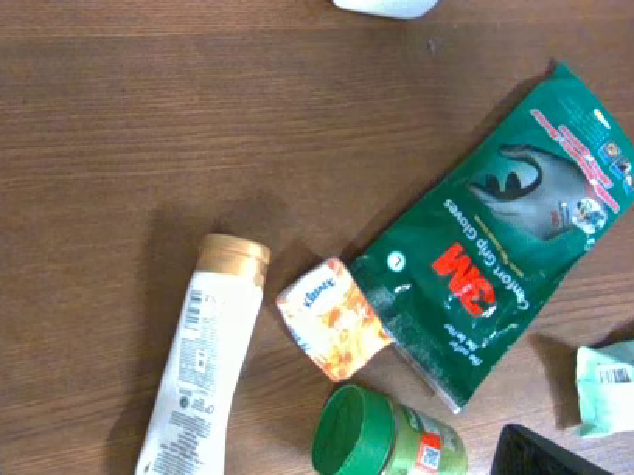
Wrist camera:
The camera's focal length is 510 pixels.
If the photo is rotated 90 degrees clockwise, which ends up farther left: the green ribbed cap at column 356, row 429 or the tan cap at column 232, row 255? the green ribbed cap
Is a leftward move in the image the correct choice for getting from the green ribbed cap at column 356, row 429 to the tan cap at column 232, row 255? yes
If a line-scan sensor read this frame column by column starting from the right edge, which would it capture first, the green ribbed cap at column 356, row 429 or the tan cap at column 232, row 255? the green ribbed cap
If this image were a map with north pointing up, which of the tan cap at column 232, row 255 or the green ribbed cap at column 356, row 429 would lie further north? the tan cap
